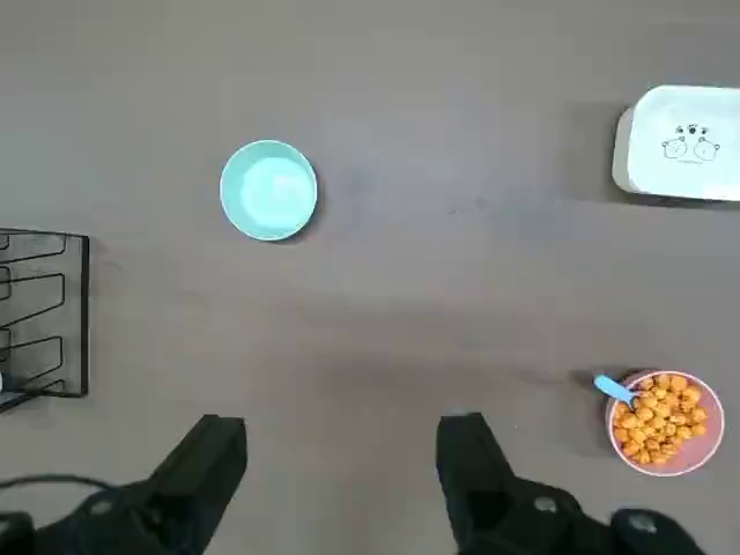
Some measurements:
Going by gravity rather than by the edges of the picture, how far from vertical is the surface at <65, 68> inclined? 90 deg
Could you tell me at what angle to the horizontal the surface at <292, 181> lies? 3 deg
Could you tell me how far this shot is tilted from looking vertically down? 7 deg
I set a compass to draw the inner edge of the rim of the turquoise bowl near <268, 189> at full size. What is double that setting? 4 inches
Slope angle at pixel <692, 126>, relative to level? 2 deg
